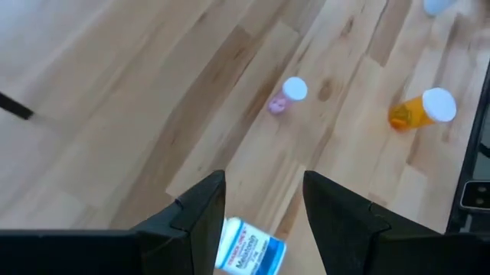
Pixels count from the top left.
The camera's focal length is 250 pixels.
**How far must I translate sideways so my jaws align with the white cap at (438,99)? Give it in millimeters. A rough figure will do. Spell it out.**
Right by two hundred thirty millimetres

**I need to point straight at the pinkish bottle. How much left/right, how much up/down? Give it in millimeters. A rough figure will do. Spell it out.**
Right by thirty-nine millimetres, up by thirteen millimetres

**In the approach direction, what's the distance between the fingertips and the white cap at (438,99)? Give it in millimeters. A rough figure will do. Spell it out.**
Two hundred eleven millimetres

**I need the approach-axis distance from the fingertips to the pinkish bottle. Give it in millimeters. A rough figure will do. Spell it out.**
One hundred sixty-seven millimetres

